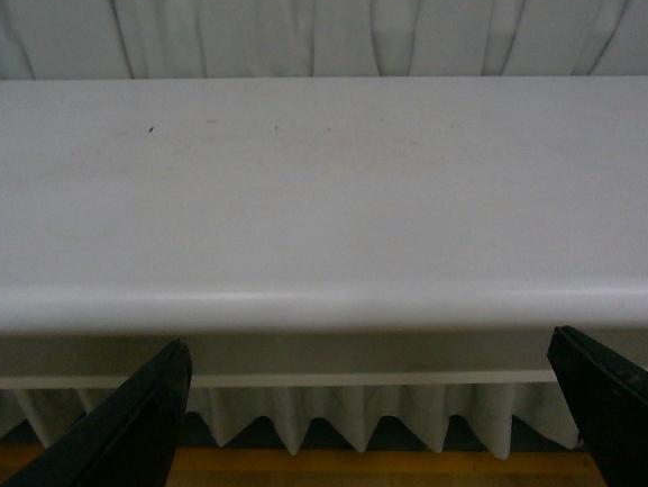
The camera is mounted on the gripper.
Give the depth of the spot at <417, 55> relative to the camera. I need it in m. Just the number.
0.537
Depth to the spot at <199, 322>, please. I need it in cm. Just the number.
25.1
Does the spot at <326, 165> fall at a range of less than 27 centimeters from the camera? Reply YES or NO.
NO
